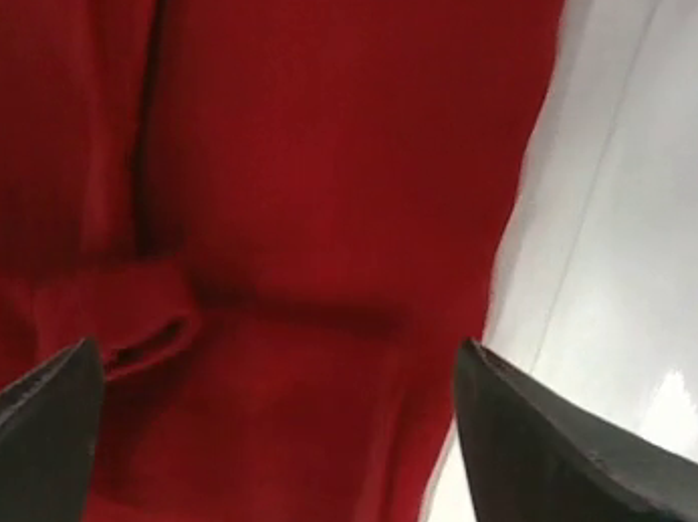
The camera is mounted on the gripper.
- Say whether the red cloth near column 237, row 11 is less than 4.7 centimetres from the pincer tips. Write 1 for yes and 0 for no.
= 0
